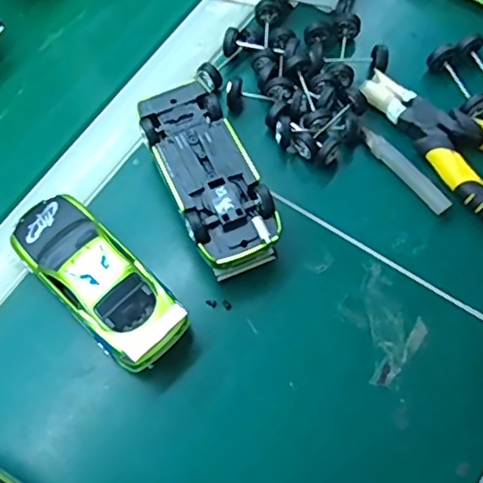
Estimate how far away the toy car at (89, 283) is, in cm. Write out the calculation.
Endpoints: (27, 211), (168, 352)
True span ≈ 12.3 cm
Span in the image = √((168 − 27)² + (352 − 211)²) = 199 px
Focal length ≈ 580 px
Depth = focal length × true span / span in the image = 580 × 12.3 / 199 = 35.8 cm
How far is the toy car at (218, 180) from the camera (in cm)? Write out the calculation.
Endpoints: (170, 90), (252, 270)
True span ≈ 12.8 cm
Span in the image = √((252 − 170)² + (270 − 90)²) = 198 px
Depth = focal length × true span / span in the image = 580 × 12.8 / 198 = 37.5 cm
